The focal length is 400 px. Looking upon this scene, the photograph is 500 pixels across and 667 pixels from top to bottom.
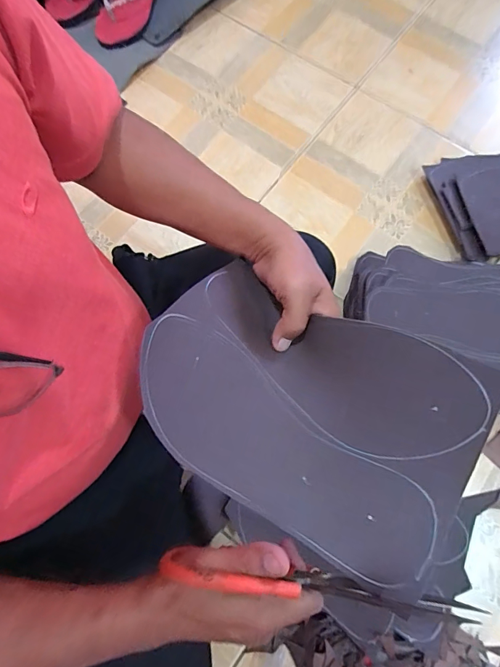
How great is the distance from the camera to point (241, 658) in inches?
21.19

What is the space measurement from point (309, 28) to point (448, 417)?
885mm

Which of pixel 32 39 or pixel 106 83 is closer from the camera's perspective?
pixel 32 39

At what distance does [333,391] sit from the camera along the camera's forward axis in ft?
1.10

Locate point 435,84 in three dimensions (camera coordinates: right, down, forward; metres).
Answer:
(0.365, -0.488, 0.781)

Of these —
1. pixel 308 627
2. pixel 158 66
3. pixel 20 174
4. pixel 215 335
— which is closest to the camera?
pixel 20 174

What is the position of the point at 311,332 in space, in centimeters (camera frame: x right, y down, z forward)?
(5.5, -0.1, 35.5)

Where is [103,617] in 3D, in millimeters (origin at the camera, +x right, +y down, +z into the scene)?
(-105, 206, 291)

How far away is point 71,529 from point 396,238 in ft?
2.13

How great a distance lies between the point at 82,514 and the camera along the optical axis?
1.378 ft

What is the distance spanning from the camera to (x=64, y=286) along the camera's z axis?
27.6 cm

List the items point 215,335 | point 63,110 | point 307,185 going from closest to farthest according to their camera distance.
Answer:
point 63,110 → point 215,335 → point 307,185

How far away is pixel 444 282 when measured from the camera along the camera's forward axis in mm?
602

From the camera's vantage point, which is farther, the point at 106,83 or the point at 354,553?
the point at 106,83

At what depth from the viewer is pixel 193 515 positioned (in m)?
0.45

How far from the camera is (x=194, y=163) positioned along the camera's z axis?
38.5cm

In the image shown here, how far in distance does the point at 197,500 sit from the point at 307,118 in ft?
2.30

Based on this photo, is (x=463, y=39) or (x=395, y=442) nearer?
(x=395, y=442)

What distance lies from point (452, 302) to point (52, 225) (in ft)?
1.78

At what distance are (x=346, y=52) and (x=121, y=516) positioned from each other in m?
0.92

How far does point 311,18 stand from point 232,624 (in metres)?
1.05

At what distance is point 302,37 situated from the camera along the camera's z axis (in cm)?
82.6

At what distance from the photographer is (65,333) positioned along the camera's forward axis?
287 millimetres
